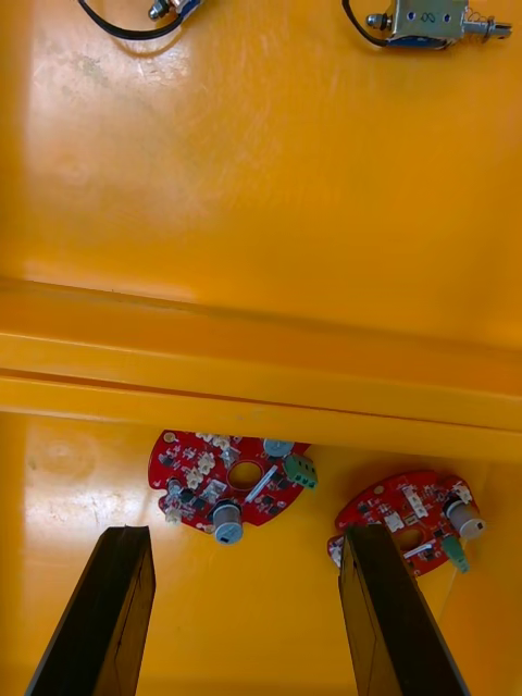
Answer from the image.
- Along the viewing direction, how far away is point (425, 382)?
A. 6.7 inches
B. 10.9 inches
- A
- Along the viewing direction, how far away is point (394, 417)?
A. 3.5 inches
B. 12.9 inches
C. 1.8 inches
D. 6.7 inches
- D
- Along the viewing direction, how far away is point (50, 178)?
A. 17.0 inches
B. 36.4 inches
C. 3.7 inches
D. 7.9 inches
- D
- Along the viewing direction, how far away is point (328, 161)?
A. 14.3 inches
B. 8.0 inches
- B
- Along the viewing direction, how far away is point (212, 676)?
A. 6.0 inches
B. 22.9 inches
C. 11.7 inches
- C
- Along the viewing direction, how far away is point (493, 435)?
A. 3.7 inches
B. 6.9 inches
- B
